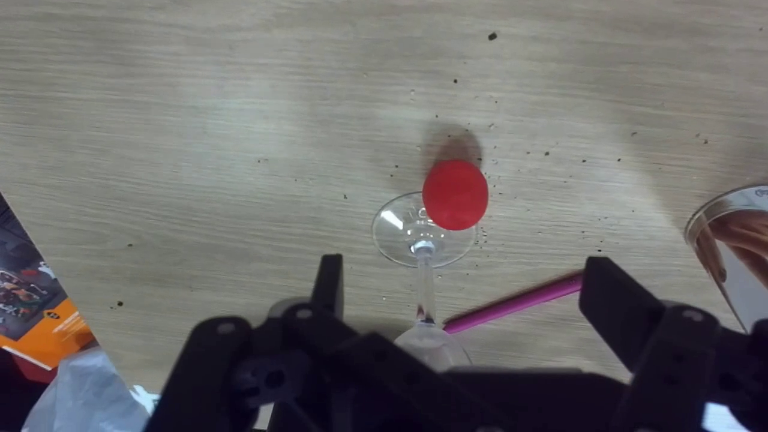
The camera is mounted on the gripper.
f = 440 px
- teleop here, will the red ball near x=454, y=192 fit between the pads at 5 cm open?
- Yes
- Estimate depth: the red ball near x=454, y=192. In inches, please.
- ~10.3 in
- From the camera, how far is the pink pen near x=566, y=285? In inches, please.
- ~13.9 in
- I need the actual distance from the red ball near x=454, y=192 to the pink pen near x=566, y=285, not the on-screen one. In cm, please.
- ~15.5 cm
